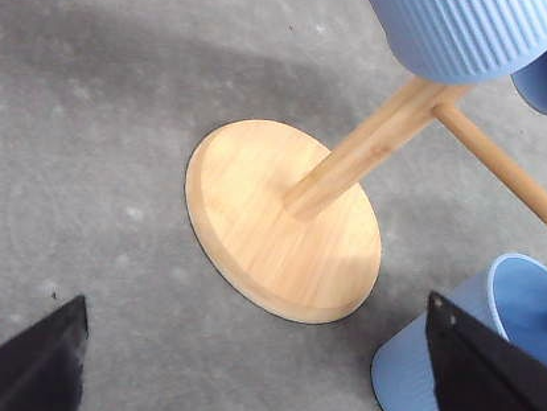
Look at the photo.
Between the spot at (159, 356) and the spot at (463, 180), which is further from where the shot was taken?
the spot at (463, 180)
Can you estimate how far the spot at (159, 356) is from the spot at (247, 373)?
5.2cm
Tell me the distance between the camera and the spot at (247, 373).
33.9cm
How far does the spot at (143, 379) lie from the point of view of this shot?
30.5cm
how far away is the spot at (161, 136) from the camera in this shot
39.5cm
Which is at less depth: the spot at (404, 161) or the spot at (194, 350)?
the spot at (194, 350)
